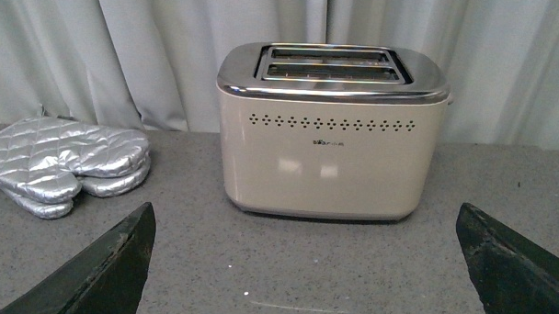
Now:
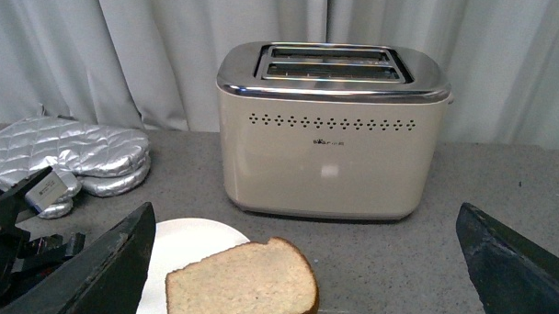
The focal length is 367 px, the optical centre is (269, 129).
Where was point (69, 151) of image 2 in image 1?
[69, 152]
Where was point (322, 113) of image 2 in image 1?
[322, 114]
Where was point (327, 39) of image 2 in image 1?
[327, 40]
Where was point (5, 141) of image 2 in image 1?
[4, 142]
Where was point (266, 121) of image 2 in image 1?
[266, 122]
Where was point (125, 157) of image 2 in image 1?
[125, 157]
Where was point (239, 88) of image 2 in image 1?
[239, 89]
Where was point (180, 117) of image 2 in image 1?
[180, 118]
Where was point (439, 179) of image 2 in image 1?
[438, 179]
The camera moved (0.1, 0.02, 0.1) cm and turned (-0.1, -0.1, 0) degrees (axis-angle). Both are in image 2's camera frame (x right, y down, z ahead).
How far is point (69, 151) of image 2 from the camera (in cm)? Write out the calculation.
In image 1: (69, 152)
Lens distortion: small
Without the rotation = (69, 152) rotated by (0.1, 0.1, 0) degrees = (70, 151)
Parallax in x = 70 − 69 = 1 px, too small to triangulate
Depth ≈ 51.8 cm
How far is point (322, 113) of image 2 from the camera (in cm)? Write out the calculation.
In image 1: (322, 114)
Lens distortion: small
Without the rotation = (322, 114) rotated by (0.1, 0.1, 0) degrees = (323, 113)
Parallax in x = 323 − 322 = 1 px, too small to triangulate
Depth ≈ 37.2 cm
